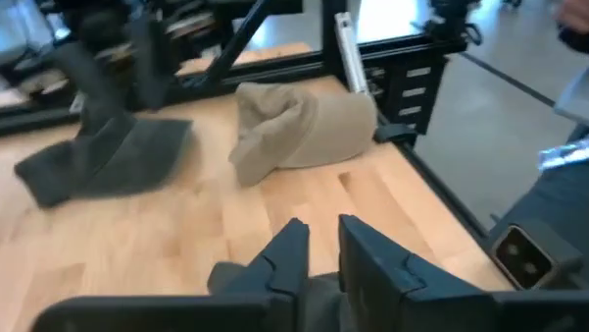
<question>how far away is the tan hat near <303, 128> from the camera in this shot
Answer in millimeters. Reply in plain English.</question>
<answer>The tan hat near <303, 128> sits about 390 millimetres away.</answer>
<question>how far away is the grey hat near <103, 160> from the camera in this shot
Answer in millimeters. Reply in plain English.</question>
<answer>The grey hat near <103, 160> sits about 377 millimetres away.</answer>
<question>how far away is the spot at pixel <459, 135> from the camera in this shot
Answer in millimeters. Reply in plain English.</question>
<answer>The spot at pixel <459, 135> sits about 1851 millimetres away.</answer>
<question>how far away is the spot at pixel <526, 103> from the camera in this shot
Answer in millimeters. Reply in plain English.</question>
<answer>The spot at pixel <526, 103> sits about 2060 millimetres away.</answer>
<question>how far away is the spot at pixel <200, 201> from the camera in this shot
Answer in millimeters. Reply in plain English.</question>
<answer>The spot at pixel <200, 201> sits about 365 millimetres away.</answer>
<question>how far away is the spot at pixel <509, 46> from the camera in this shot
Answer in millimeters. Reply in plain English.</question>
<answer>The spot at pixel <509, 46> sits about 2730 millimetres away.</answer>
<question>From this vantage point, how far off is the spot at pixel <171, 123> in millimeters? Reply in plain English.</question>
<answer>The depth is 422 millimetres.</answer>
